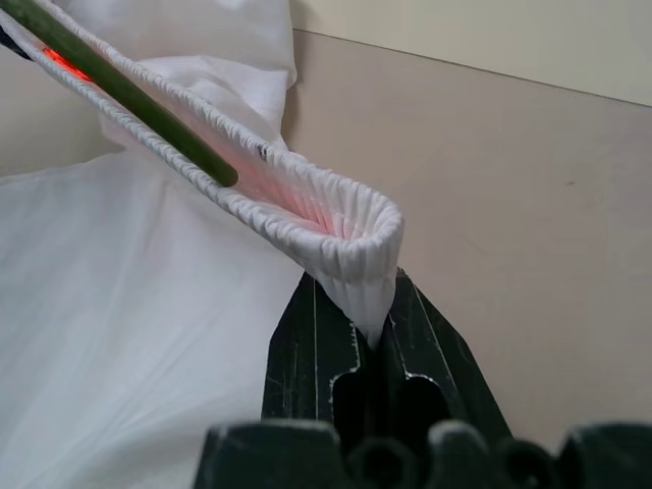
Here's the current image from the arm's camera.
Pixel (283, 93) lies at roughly 279mm from the camera.
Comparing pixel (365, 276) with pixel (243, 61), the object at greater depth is pixel (243, 61).
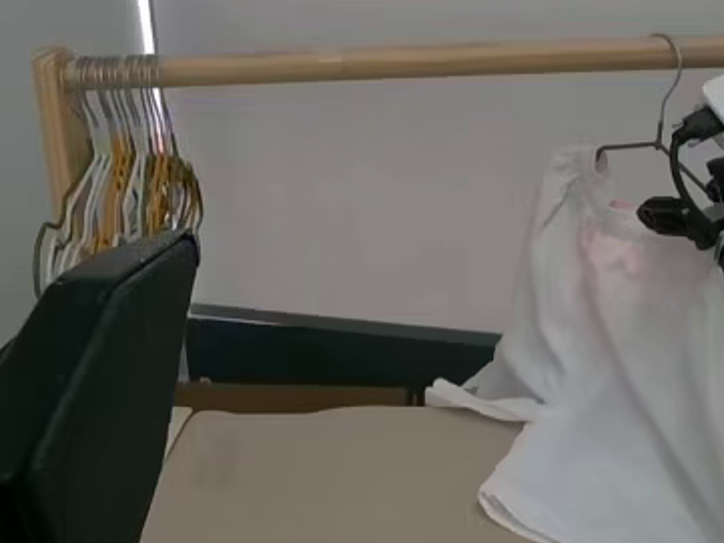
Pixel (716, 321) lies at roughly 565mm from the camera.
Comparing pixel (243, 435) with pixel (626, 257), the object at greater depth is pixel (243, 435).
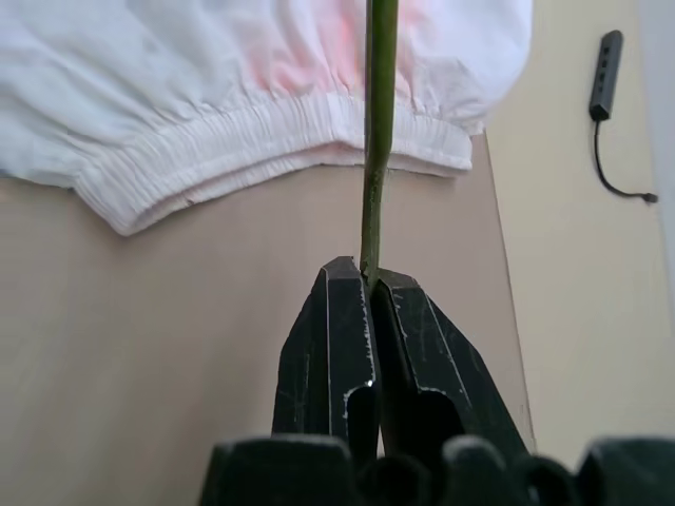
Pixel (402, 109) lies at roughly 244mm from the camera.
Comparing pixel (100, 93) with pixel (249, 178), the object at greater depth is pixel (249, 178).
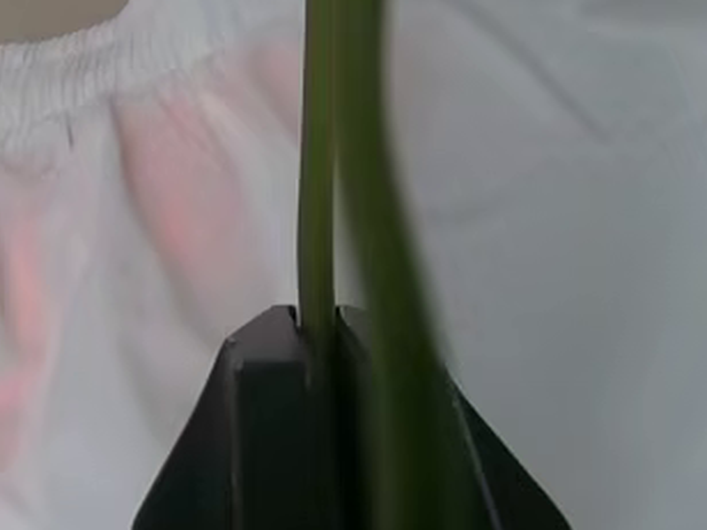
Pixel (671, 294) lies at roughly 193mm from the camera.
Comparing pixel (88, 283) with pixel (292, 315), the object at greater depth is pixel (88, 283).
